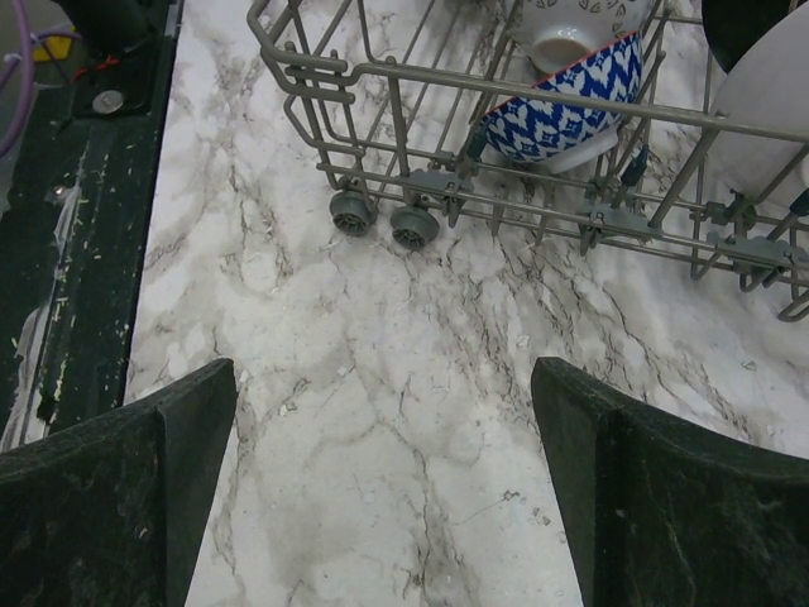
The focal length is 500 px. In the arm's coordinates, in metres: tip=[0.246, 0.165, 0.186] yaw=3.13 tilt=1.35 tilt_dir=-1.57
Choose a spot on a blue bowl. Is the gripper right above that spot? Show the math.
Blue bowl: at (526, 129)
Going straight down, the gripper lands at: (408, 463)
Offset right in the picture ≈ 0.078 m
Offset up in the picture ≈ 0.180 m
Picture right, in the arm's axes = (cos(yaw), sin(yaw)) = (cos(3.13), sin(3.13)) = (-1.000, 0.012)
Picture up, in the arm's axes = (-sin(yaw), cos(yaw)) = (-0.012, -1.000)
Move = offset right * picture right + offset up * picture up = 0.078 * (-1.000, 0.012) + 0.180 * (-0.012, -1.000) = (-0.080, -0.179) m
Target = tip + move = (0.246, 0.165) + (-0.080, -0.179) = (0.166, -0.014) m
Length of the move = sqrt((-0.080)^2 + (-0.179)^2) = 0.196 m
Lined up (within 0.02 m)? 0.196 >= 0.02, so no
